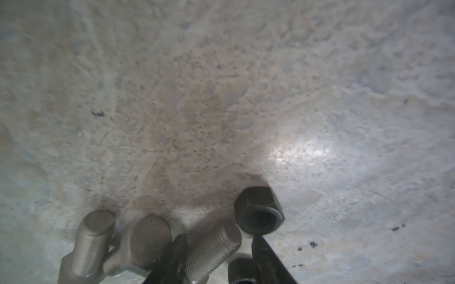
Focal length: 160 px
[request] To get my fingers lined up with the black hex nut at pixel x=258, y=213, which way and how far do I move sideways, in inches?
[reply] 0.7 in right
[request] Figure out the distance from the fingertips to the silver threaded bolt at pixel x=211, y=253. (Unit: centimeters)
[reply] approximately 1.2 cm
